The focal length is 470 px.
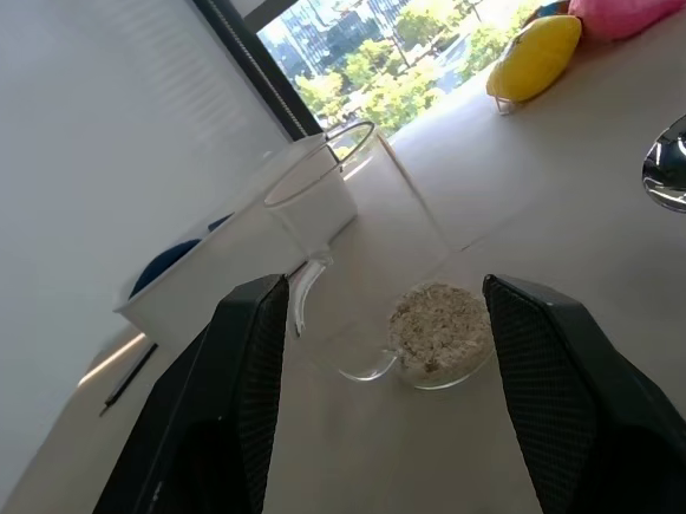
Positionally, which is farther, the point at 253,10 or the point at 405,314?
the point at 253,10

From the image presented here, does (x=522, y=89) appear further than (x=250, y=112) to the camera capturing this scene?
No

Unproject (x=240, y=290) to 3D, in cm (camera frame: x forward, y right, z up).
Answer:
(8.5, -1.8, -0.6)

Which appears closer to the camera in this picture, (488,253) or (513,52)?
(488,253)

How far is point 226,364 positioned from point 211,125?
0.866m

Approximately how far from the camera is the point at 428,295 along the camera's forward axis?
0.799 feet

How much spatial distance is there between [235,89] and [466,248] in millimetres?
706

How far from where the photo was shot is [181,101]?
84.5 cm

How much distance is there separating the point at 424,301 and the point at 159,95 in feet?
2.502

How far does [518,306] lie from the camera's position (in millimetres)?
85

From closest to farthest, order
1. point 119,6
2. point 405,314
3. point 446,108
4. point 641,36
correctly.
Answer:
point 405,314, point 641,36, point 446,108, point 119,6

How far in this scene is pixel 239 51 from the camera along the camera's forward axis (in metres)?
0.860

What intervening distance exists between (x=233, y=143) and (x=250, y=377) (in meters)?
0.864

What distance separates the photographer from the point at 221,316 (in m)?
0.075

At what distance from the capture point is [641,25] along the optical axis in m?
0.427

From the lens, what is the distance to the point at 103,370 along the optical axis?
61.1 cm

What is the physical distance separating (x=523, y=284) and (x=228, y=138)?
0.851 meters

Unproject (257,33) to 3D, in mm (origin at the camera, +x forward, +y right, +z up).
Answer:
(900, -163, 431)

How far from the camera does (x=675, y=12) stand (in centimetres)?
41.5

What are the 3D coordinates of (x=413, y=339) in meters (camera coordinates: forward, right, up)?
(0.234, 0.036, -0.041)

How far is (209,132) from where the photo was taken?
0.861 m

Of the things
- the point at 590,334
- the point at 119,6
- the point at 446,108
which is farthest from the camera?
the point at 119,6

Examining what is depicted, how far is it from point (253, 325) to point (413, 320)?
0.174m
